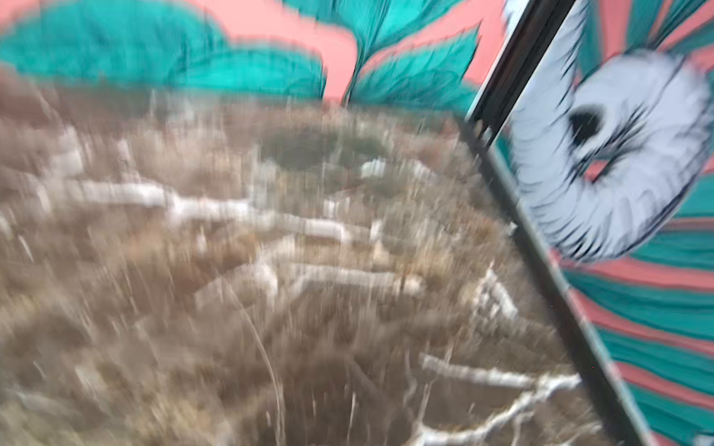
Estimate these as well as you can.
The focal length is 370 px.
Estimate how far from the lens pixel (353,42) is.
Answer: 41.9 cm
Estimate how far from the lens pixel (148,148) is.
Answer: 31.2 cm
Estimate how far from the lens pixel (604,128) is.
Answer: 35.8 cm
